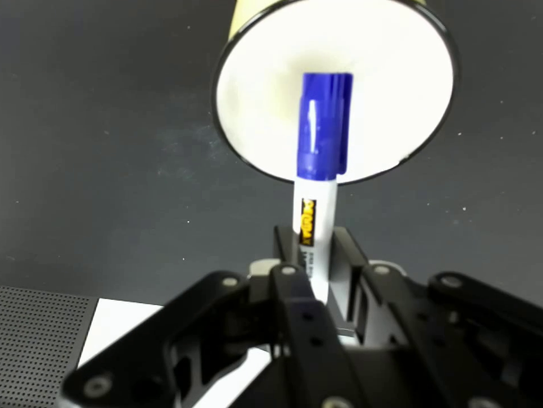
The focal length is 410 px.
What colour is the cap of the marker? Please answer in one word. Blue
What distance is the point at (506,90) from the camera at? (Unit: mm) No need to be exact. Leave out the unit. 270
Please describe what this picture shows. A black gripper holds a capped marker upright in front of a round, white-faced object with a dark rim, above a dark surface.
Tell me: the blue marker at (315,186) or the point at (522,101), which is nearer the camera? blue marker at (315,186)
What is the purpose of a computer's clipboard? It temporarily stores copied or cut data so that it can be pasted elsewhere.
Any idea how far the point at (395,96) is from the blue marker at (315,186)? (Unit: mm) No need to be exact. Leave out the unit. 52
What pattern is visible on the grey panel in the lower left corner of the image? A grid of small dots
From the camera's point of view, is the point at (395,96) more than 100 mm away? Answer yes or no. yes
